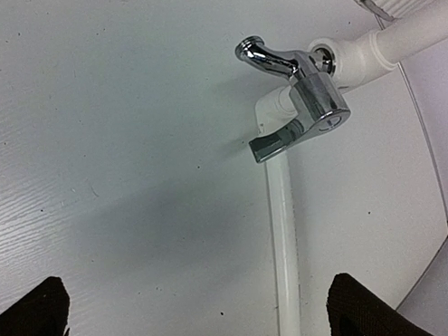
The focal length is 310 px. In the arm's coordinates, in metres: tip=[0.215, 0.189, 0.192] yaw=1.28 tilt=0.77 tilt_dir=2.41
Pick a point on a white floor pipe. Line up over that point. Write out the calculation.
White floor pipe: at (282, 246)
Going straight down, the gripper lands at: (120, 238)
Gap right in the picture ≈ 0.164 m
Gap up in the picture ≈ -0.016 m
Picture right, in the arm's axes = (cos(yaw), sin(yaw)) = (cos(1.28), sin(1.28)) = (0.287, 0.958)
Picture up, in the arm's axes = (-sin(yaw), cos(yaw)) = (-0.958, 0.287)
Move = gap right × picture right + gap up × picture up = 0.164 × (0.287, 0.958) + (-0.016) × (-0.958, 0.287) = (0.062, 0.153) m
Goal = tip + move = (0.215, 0.189) + (0.062, 0.153) = (0.277, 0.342) m
Length of the move = √(0.062² + 0.153²) = 0.165 m
Lined up before moving (within 0.02 m)? 0.165 ≥ 0.02, so no
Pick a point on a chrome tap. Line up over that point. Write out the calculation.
Chrome tap: at (292, 97)
Going straight down, the gripper lands at: (120, 238)
Gap right in the picture ≈ 0.078 m
Gap up in the picture ≈ 0.094 m
Picture right, in the arm's axes = (cos(yaw), sin(yaw)) = (cos(1.28), sin(1.28)) = (0.287, 0.958)
Picture up, in the arm's axes = (-sin(yaw), cos(yaw)) = (-0.958, 0.287)
Move = gap right × picture right + gap up × picture up = 0.078 × (0.287, 0.958) + 0.094 × (-0.958, 0.287) = (-0.068, 0.102) m
Goal = tip + move = (0.215, 0.189) + (-0.068, 0.102) = (0.147, 0.291) m
Length of the move = √((-0.068)² + 0.102²) = 0.123 m
Lined up before moving (within 0.02 m)? 0.123 ≥ 0.02, so no
